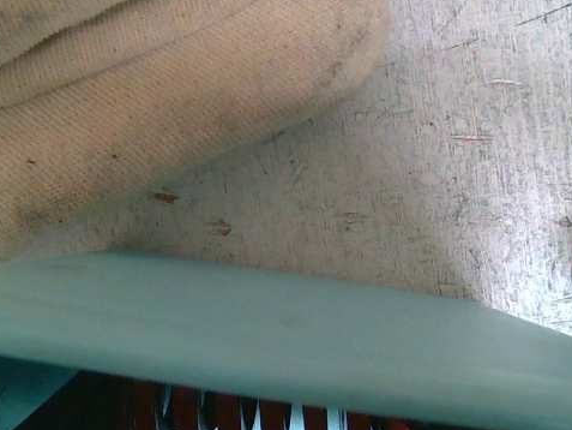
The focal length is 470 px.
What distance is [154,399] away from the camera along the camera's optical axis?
0.076 meters

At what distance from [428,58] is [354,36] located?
0.027m

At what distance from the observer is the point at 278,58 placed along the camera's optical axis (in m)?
0.085

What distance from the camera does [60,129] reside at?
8.2 cm

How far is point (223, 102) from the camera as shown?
8.4cm

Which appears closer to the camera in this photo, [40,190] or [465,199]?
[40,190]

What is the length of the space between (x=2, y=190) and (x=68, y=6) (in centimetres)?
3.4

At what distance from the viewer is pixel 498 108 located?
107mm

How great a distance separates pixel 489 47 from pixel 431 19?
0.58 inches

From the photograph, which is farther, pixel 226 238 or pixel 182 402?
pixel 226 238

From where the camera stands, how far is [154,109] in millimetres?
83

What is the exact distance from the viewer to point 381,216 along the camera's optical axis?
11.0 centimetres

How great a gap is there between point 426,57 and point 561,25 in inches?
1.21

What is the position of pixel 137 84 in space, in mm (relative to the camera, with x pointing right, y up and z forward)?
(-27, 24, 83)

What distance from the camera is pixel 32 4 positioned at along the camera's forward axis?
7.7 cm

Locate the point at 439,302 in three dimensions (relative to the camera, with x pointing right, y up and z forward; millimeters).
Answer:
(33, -19, 102)

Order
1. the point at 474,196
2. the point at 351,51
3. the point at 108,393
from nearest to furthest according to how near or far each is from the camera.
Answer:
the point at 108,393
the point at 351,51
the point at 474,196

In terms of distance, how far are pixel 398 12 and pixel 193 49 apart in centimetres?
4.9

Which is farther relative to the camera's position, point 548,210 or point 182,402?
point 548,210

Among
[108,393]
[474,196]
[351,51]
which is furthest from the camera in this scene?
[474,196]

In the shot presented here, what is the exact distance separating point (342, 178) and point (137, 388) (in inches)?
2.45

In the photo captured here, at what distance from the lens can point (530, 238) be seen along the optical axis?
11.0 cm

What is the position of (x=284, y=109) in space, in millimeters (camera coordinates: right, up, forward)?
(0, 20, 88)
